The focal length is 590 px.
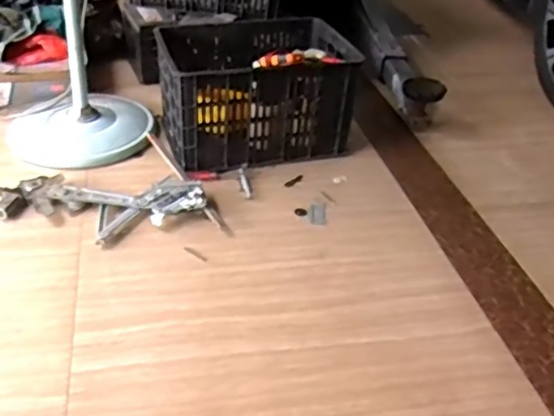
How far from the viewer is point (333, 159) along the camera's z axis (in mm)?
1707

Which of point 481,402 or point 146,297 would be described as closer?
point 481,402

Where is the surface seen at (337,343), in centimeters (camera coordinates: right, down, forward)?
(11.4, 25.8, 114.3)

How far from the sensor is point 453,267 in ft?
4.42

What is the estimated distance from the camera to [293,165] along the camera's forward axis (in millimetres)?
1637

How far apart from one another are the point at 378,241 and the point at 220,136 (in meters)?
0.50

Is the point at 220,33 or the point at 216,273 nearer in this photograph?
the point at 216,273

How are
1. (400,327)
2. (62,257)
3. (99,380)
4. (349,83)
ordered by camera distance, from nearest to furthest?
(99,380) → (400,327) → (62,257) → (349,83)

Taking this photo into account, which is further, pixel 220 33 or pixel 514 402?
pixel 220 33

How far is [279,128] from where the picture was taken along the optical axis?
5.249 feet

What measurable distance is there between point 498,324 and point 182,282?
0.65 m

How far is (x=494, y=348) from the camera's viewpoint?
1.15 m

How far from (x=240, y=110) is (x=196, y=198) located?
280mm

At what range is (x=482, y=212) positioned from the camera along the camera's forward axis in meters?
1.56

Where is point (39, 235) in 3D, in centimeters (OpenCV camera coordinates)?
(-54.2, 6.2, 133.1)

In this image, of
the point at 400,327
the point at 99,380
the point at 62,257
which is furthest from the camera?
the point at 62,257

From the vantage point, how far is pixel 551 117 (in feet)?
6.79

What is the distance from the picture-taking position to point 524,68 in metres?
2.38

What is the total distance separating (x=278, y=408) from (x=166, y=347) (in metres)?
0.23

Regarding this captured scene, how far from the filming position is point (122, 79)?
2.05 m

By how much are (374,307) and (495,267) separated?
32.4 centimetres

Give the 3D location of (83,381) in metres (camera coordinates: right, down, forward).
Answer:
(-0.333, 0.299, 1.010)

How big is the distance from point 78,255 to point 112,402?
0.42 metres
